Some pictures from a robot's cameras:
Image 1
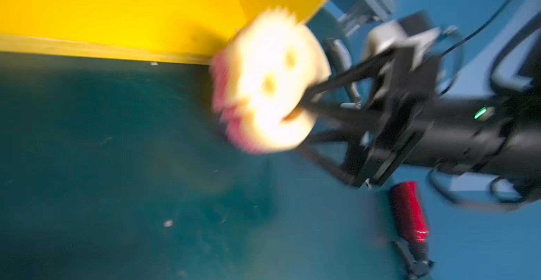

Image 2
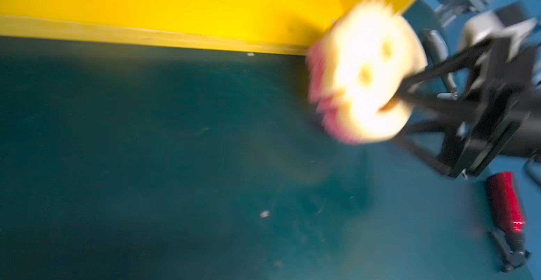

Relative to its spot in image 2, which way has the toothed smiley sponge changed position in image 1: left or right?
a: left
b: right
a: left
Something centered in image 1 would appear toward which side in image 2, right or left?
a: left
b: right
b: right
